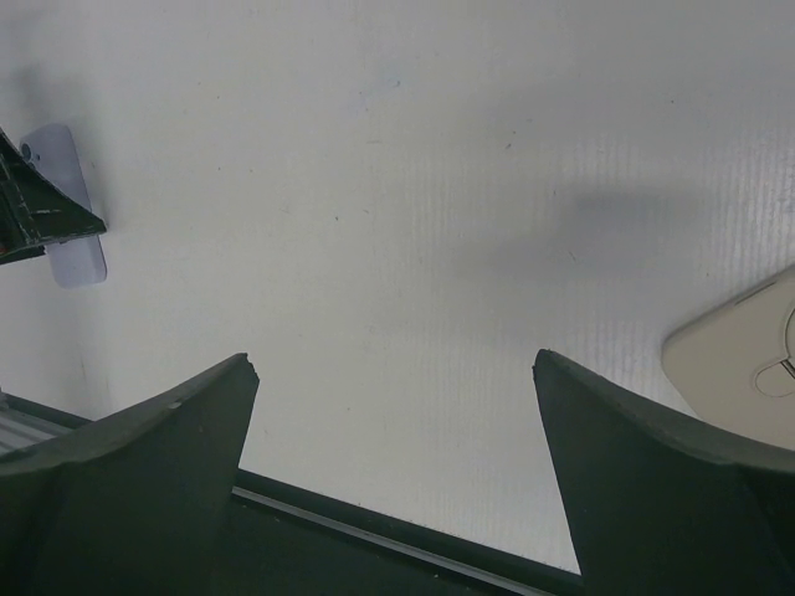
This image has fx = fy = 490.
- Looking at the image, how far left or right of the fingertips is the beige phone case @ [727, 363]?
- To line the gripper up with the beige phone case @ [727, 363], it needs to move 0.157 m to the right.
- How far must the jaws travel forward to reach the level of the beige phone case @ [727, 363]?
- The fingertips would draw even with the beige phone case @ [727, 363] after a forward move of 0.042 m.
